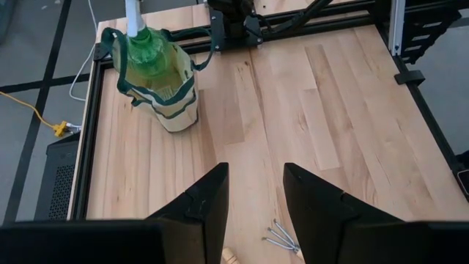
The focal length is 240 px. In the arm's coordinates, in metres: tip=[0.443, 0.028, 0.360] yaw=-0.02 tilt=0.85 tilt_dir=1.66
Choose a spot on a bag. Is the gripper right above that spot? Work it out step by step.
Bag: pixel (174, 109)
Where the gripper would land: (266, 240)
Offset right in the picture ≈ -0.157 m
Offset up in the picture ≈ 0.217 m
Picture right, in the arm's axes = (cos(yaw), sin(yaw)) = (cos(-0.02), sin(-0.02)) = (1.000, -0.020)
Picture up, in the arm's axes = (-sin(yaw), cos(yaw)) = (0.020, 1.000)
Move = offset right × picture right + offset up × picture up = -0.157 × (1.000, -0.020) + 0.217 × (0.020, 1.000) = (-0.153, 0.220) m
Target = tip + move = (0.443, 0.028) + (-0.153, 0.220) = (0.290, 0.248) m
Length of the move = √((-0.153)² + 0.220²) = 0.268 m
Lined up (within 0.02 m)? 0.268 ≥ 0.02, so no
